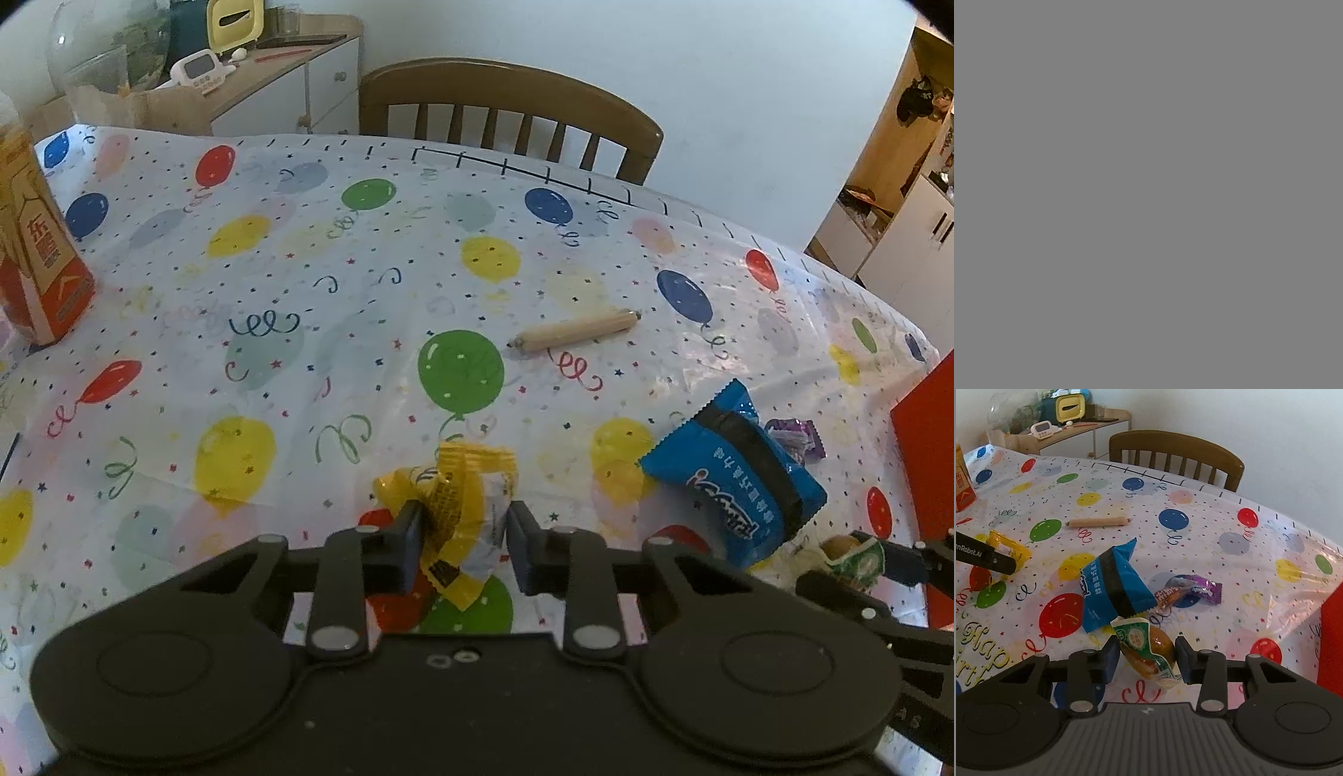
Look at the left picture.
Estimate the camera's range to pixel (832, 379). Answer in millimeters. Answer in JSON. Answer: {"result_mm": 264}
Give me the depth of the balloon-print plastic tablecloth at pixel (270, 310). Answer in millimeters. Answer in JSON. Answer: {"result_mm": 224}
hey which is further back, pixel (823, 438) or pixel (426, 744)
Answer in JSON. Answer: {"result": "pixel (823, 438)"}
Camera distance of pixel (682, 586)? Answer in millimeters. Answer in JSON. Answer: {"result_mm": 71}
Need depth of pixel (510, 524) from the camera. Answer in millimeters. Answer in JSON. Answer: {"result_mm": 126}
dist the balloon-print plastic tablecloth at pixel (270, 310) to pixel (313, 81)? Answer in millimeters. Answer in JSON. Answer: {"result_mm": 620}
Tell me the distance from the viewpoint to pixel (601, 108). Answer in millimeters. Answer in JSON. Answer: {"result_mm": 512}
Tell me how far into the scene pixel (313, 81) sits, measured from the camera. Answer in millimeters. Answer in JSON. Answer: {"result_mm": 568}
